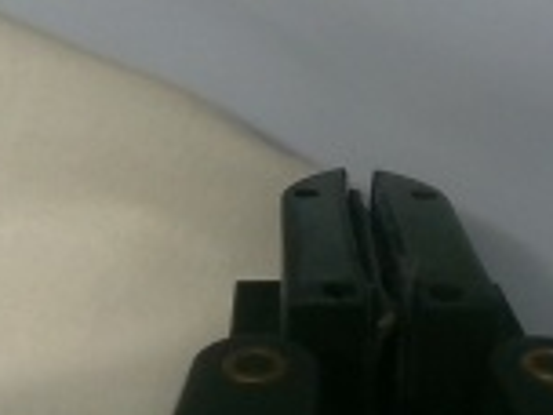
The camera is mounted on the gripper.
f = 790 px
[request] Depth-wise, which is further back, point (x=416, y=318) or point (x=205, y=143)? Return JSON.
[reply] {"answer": "point (x=205, y=143)"}
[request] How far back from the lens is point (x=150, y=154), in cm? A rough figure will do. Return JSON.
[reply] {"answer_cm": 12}
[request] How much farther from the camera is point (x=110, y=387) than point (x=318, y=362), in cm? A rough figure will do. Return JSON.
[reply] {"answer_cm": 3}
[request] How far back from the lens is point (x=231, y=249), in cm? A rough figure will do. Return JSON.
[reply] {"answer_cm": 11}
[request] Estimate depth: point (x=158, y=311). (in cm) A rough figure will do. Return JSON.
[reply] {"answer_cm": 11}
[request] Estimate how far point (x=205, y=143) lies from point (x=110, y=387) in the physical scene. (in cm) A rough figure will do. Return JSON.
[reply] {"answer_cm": 4}
